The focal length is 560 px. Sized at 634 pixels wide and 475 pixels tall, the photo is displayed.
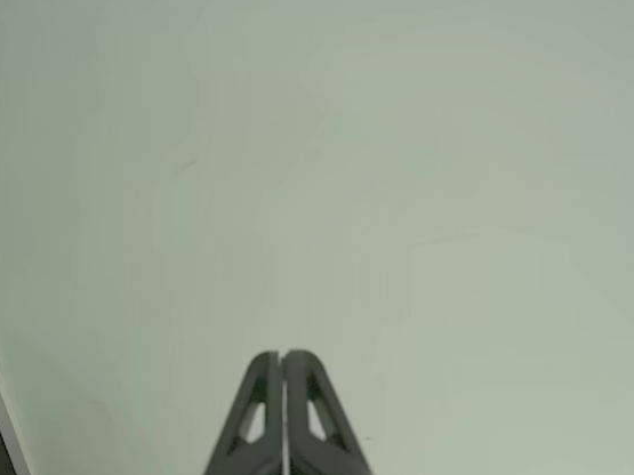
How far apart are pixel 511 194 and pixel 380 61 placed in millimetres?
209

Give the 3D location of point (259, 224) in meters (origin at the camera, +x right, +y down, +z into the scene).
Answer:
(-0.067, -0.015, 0.667)

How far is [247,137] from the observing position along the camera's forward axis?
24.78 inches

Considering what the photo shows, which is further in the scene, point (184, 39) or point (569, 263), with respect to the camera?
point (569, 263)

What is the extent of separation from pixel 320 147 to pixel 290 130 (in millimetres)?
37

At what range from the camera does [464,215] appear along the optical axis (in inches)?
26.32

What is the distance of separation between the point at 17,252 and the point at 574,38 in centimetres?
66.4

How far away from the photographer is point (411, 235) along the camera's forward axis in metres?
0.678

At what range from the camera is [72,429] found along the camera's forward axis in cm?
78.8

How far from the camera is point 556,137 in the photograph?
63.6cm

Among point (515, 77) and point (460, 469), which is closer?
point (515, 77)

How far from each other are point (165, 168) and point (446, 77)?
1.034 ft

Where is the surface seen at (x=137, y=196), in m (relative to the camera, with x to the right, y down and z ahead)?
(-0.209, -0.048, 0.651)

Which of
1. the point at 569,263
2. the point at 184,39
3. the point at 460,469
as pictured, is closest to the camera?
the point at 184,39

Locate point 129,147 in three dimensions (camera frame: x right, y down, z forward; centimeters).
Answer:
(-20.9, -10.0, 62.9)

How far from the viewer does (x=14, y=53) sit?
58.7cm

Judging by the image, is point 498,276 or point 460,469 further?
point 460,469

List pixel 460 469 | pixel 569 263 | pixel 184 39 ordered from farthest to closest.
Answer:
pixel 460 469
pixel 569 263
pixel 184 39

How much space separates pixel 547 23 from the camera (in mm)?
593

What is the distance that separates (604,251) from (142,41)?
1.870 ft

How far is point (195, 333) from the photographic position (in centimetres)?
72.4

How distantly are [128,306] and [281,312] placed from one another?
7.89 inches

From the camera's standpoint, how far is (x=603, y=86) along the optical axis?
61.5 centimetres
